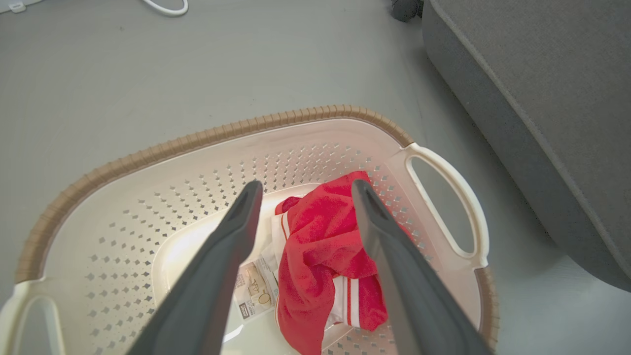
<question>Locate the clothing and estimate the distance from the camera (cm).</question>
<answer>(315, 247), 21 centimetres</answer>
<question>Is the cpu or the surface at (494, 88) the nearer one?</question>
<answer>not in this picture</answer>
